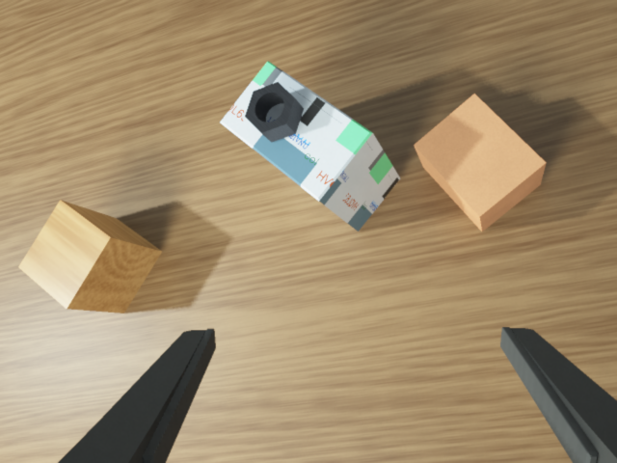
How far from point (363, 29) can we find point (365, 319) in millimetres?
156

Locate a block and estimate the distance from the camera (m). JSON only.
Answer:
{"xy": [480, 162], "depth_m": 0.208}

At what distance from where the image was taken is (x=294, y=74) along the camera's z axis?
0.29 m

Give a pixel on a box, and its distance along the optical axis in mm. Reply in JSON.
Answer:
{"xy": [320, 150], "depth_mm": 202}

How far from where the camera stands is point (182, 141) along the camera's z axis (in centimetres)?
30.3

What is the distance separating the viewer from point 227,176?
0.29 meters

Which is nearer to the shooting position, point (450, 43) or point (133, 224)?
point (450, 43)

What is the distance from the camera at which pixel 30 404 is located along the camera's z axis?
30.2 centimetres

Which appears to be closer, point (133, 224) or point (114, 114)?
point (133, 224)

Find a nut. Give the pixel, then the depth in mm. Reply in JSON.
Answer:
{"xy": [268, 101], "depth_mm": 210}

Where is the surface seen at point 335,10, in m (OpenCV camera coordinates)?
(0.015, -0.125, 0.285)

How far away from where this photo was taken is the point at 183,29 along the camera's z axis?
0.32 metres

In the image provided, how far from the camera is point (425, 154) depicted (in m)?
0.22

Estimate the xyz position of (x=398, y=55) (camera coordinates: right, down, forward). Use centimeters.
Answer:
(4.8, -9.3, 26.5)

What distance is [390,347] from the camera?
0.24m

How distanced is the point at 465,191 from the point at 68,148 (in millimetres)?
254

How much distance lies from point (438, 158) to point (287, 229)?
0.09 metres

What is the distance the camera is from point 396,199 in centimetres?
24.9
